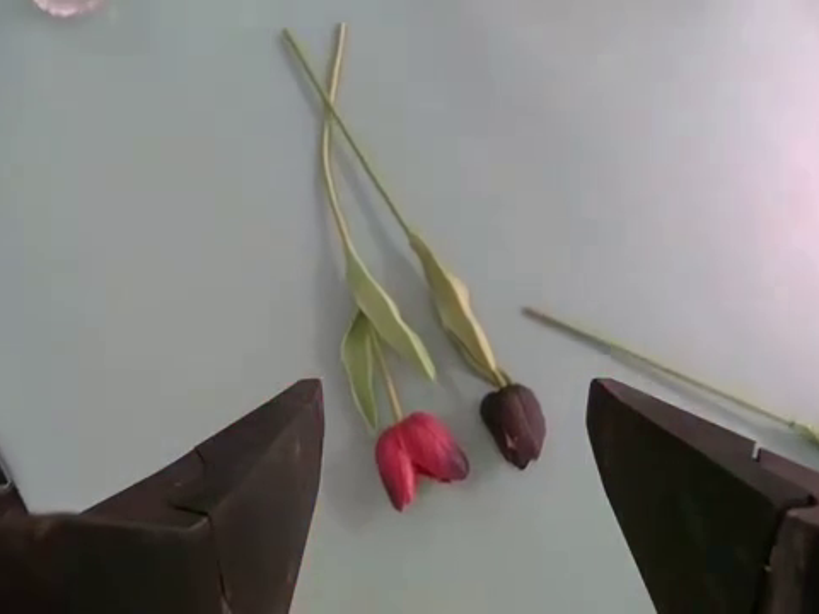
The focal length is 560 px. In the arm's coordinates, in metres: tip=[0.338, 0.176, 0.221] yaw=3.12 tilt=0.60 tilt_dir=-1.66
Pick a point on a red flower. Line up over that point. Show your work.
Red flower: pixel (415, 459)
Where the gripper would land: (420, 428)
Error right in the image ≈ -0.003 m
Error up in the image ≈ -0.017 m
Image right, in the arm's axes = (cos(yaw), sin(yaw)) = (cos(3.12), sin(3.12)) = (-1.000, 0.022)
Image up, in the arm's axes = (-sin(yaw), cos(yaw)) = (-0.022, -1.000)
Move = error right · image right + error up · image up = -0.003 · (-1.000, 0.022) + (-0.017) · (-0.022, -1.000) = (0.003, 0.017) m
Target = tip + move = (0.338, 0.176) + (0.003, 0.017) = (0.341, 0.193) m
Length of the move = √(0.003² + 0.017²) = 0.017 m
Lined up before the move (within 0.02 m)? 0.017 < 0.02, so yes
